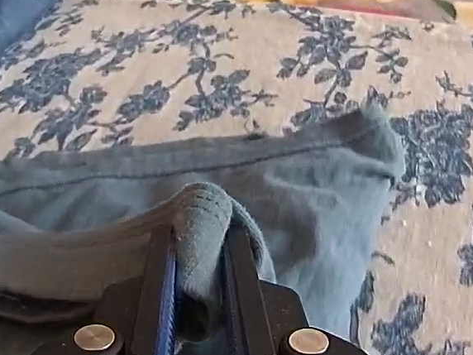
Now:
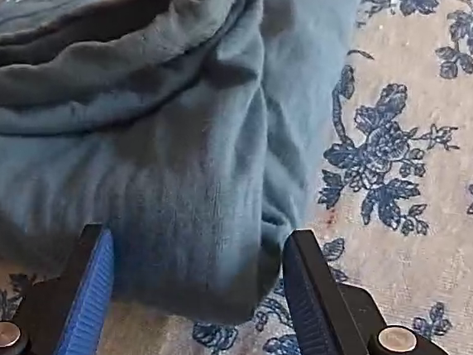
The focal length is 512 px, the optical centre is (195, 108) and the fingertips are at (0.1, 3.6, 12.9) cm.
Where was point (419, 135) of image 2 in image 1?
[433, 353]
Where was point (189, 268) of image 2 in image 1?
out of view
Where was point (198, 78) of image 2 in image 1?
[215, 329]
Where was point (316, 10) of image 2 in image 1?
[340, 227]
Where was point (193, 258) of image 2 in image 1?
out of view
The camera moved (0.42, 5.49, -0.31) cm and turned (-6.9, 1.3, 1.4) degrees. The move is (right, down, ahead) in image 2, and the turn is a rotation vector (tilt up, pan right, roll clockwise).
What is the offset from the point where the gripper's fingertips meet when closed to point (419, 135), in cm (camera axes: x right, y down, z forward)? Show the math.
Match in image 1: (433, 353)
Lens distortion: too large to triangulate
Estimated depth ~ 16.2 cm
Right of the camera ~ 7.6 cm
Down from the camera ~ 0.9 cm
From the fingertips = (right, down, depth) - fingertips = (7.6, 0.9, 16.2) - (0.1, 3.6, 12.9) = (7.5, -2.7, 3.3) cm
Between the fingers? no
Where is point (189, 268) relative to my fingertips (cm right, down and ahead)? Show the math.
Match in image 1: out of view, so can't triangulate
Estimated depth ~ 11.7 cm
Right of the camera = (x - centre x) * depth / focal length = (189 - 195) * 11.7 / 512 = -0.1 cm
Down from the camera = (y - centre y) * depth / focal length = (268 - 108) * 11.7 / 512 = 3.7 cm
From the fingertips = (right, down, depth) - fingertips = (-0.1, 3.7, 11.7) - (0.1, 3.6, 12.9) = (-0.2, 0.1, -1.2) cm
Between the fingers? yes
